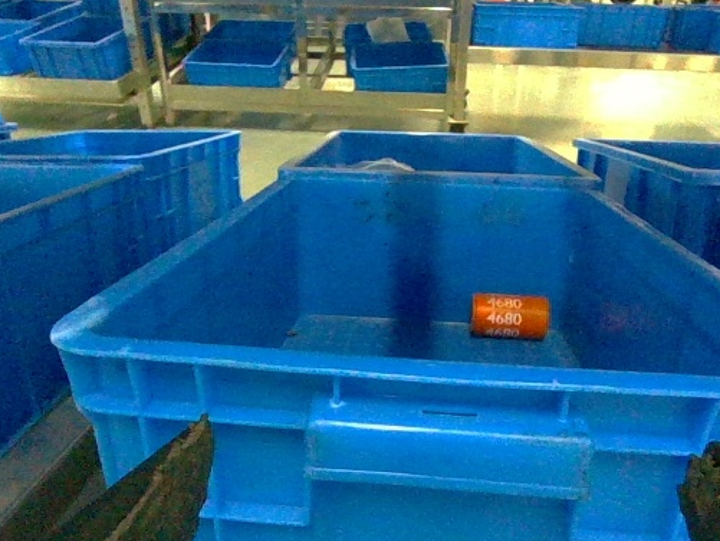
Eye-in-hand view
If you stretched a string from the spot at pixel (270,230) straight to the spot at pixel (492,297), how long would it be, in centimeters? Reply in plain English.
Straight-line distance, the spot at pixel (270,230) to the spot at pixel (492,297): 23.5 cm.
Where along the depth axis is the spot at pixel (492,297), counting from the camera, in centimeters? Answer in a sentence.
The depth of the spot at pixel (492,297) is 58.9 cm.
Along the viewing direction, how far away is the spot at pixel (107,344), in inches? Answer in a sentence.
Looking through the camera, the spot at pixel (107,344) is about 8.6 in away.
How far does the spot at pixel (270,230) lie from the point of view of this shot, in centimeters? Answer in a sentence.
The distance from the camera to the spot at pixel (270,230) is 51.6 cm.
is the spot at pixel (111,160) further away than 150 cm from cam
No.
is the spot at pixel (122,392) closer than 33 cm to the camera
Yes.
